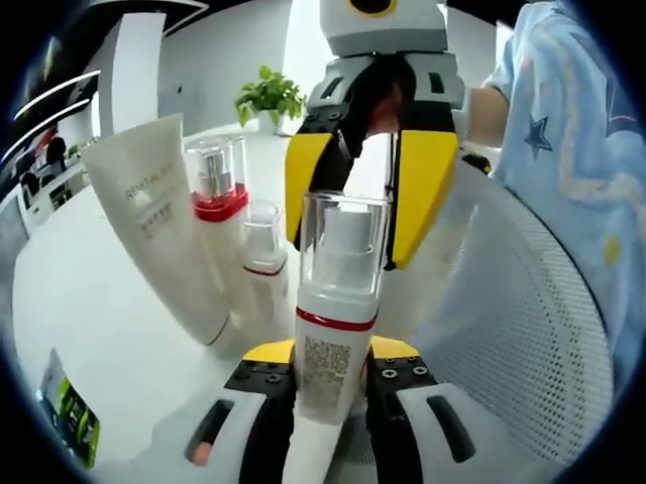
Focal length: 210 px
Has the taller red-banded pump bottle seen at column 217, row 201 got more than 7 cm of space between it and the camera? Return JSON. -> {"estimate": true}
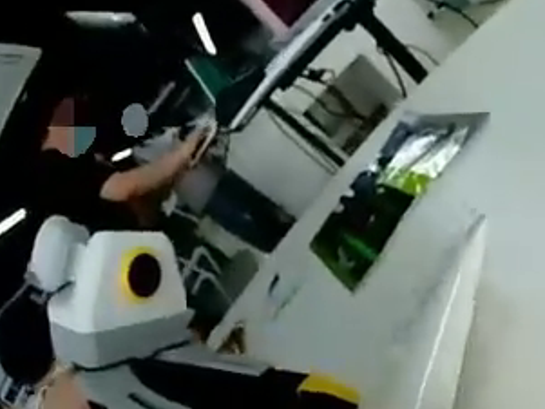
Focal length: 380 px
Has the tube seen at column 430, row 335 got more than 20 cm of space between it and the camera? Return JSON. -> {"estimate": false}
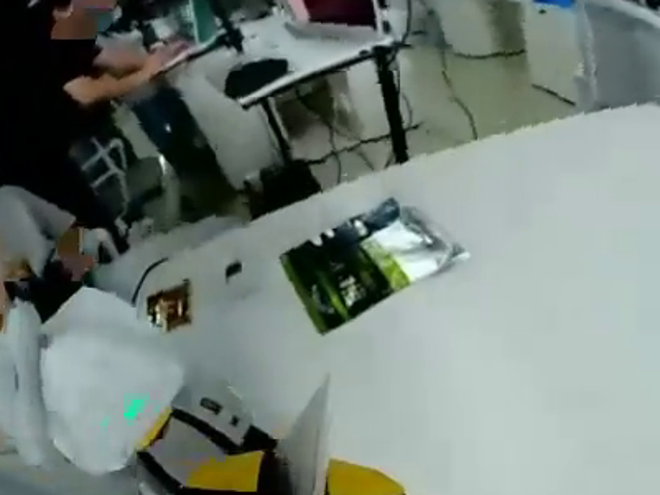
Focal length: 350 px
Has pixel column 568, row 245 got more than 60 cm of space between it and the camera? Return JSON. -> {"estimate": false}
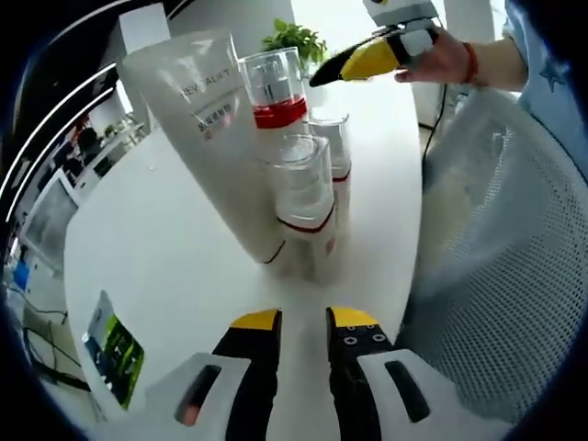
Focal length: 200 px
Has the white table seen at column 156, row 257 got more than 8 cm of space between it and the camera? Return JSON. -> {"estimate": true}
